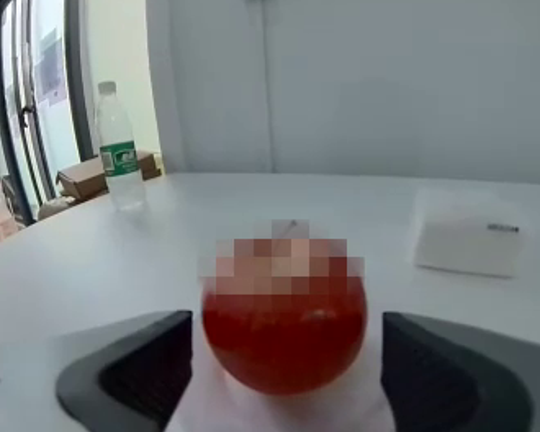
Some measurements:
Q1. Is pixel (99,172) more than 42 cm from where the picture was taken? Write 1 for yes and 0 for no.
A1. 1

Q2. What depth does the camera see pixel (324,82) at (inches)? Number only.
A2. 20.8

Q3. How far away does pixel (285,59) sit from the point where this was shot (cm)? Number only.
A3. 53.5

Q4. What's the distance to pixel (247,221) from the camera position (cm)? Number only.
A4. 35.5

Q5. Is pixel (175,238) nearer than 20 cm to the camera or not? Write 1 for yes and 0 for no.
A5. 0

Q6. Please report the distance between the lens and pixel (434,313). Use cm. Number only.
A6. 16.3

